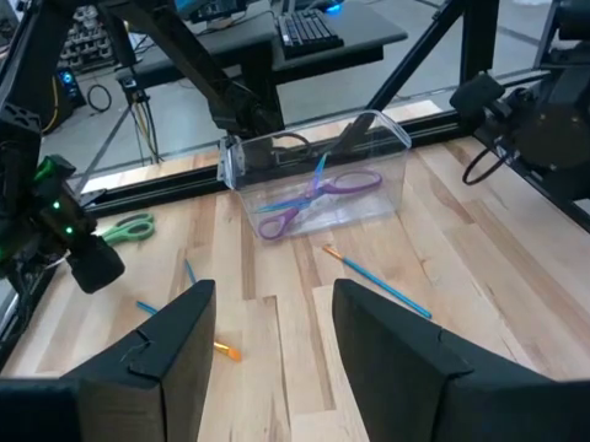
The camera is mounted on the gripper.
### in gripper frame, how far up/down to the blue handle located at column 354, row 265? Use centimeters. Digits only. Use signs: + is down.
16.3

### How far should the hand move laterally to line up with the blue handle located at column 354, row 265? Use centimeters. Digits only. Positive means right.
13.3

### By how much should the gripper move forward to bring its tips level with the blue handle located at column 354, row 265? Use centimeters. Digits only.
35.6

